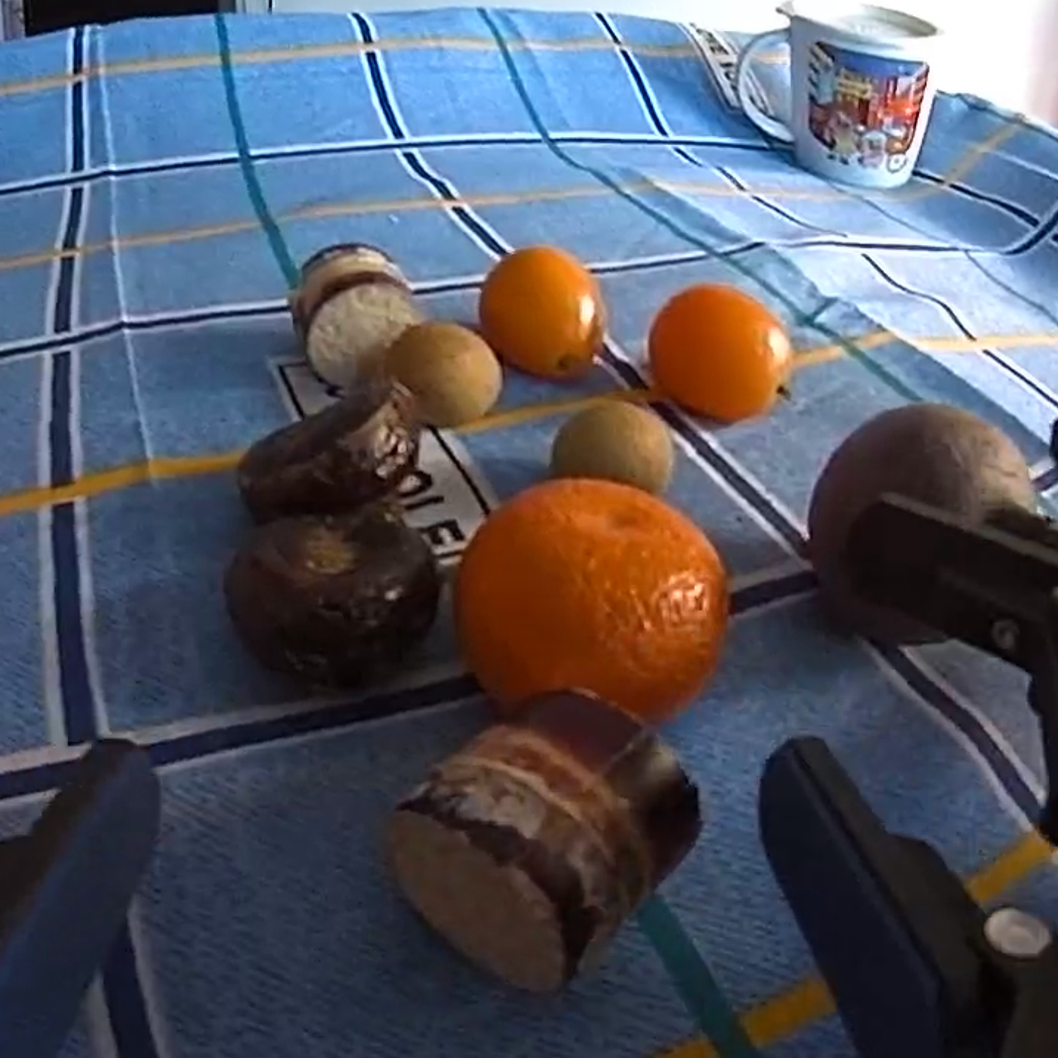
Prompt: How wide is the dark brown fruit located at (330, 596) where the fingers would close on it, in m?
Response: 0.036 meters or so.

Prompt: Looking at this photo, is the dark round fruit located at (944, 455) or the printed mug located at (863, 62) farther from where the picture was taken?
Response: The printed mug is further away.

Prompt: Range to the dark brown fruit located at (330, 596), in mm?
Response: Looks like 143 millimeters.

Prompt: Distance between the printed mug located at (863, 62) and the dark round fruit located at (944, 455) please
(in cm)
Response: Around 36.2 centimeters, point to point.

